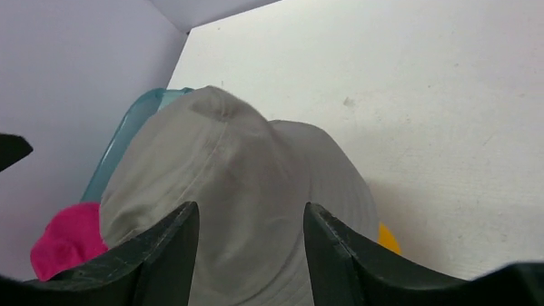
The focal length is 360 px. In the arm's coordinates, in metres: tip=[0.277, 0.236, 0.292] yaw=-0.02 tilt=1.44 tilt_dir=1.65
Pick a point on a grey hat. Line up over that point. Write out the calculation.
Grey hat: at (236, 189)
Spot straight below the gripper: (431, 301)
Gap right in the picture ≈ -0.041 m
Gap up in the picture ≈ 0.035 m
Picture right, in the arm's axes = (cos(yaw), sin(yaw)) = (cos(-0.02), sin(-0.02)) = (1.000, -0.020)
Picture up, in the arm's axes = (-sin(yaw), cos(yaw)) = (0.020, 1.000)
Move = gap right × picture right + gap up × picture up = -0.041 × (1.000, -0.020) + 0.035 × (0.020, 1.000) = (-0.040, 0.036) m
Target = tip + move = (0.277, 0.236) + (-0.040, 0.036) = (0.237, 0.272) m
Distance to move = √((-0.040)² + 0.036²) = 0.054 m
Lined up already (within 0.02 m)? 0.054 ≥ 0.02, so no
